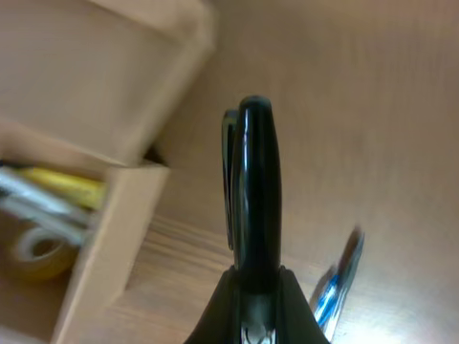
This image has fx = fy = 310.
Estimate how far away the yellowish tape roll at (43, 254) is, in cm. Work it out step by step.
Real span ≈ 5.2 cm
Edges: (17, 239), (62, 272)
Span in the image = √((62 - 17)² + (272 - 239)²) = 56 px
Depth = focal length · real span / span in the image = 310 · 5.2 / 56 = 28.8 cm
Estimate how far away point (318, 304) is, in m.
0.301
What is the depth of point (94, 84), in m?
0.229
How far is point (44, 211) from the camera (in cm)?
28.2
